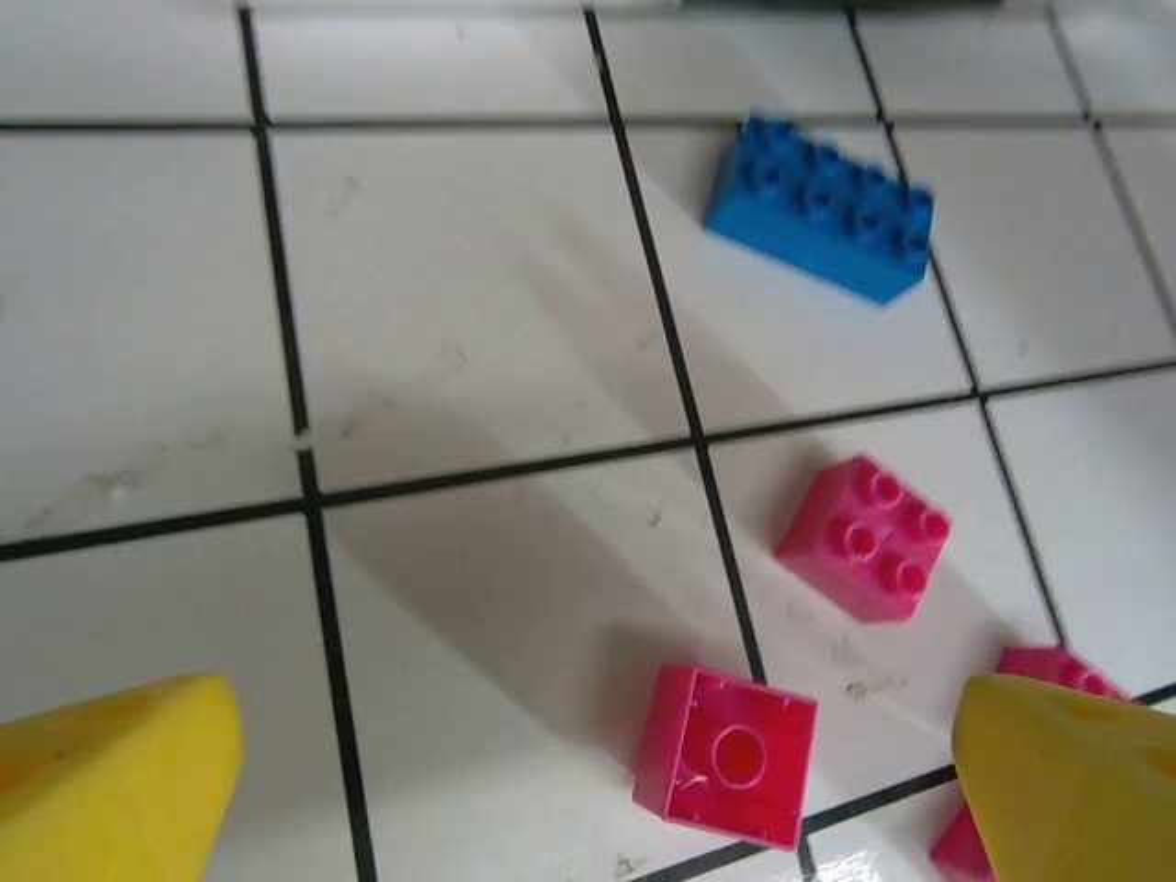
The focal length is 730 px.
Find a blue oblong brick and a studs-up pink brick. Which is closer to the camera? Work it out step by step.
Blue oblong brick: at (820, 208), depth ≈ 20.0 cm
Studs-up pink brick: at (864, 537), depth ≈ 18.0 cm
Compare the depths: 18.0 < 20.0
Closer: studs-up pink brick
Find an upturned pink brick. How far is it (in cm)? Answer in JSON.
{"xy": [728, 754], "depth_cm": 15.9}
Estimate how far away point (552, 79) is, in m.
0.215
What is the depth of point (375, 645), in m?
0.162
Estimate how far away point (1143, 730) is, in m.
0.074
